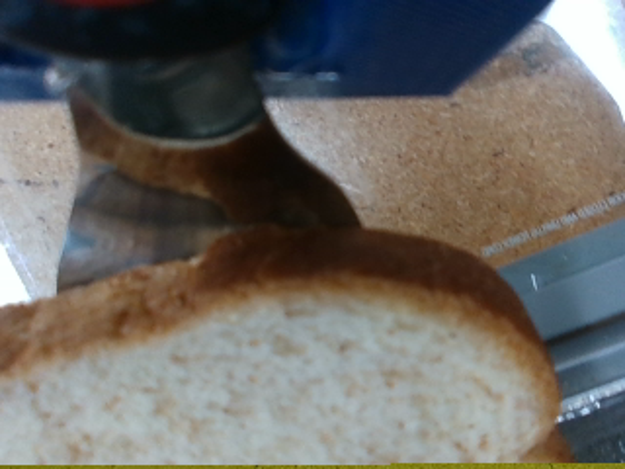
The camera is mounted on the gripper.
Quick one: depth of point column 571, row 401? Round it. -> 15 centimeters
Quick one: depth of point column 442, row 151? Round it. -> 23 centimeters
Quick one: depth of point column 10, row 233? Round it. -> 25 centimeters
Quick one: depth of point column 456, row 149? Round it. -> 23 centimeters
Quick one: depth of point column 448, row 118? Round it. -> 22 centimeters
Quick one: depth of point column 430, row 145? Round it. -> 23 centimeters
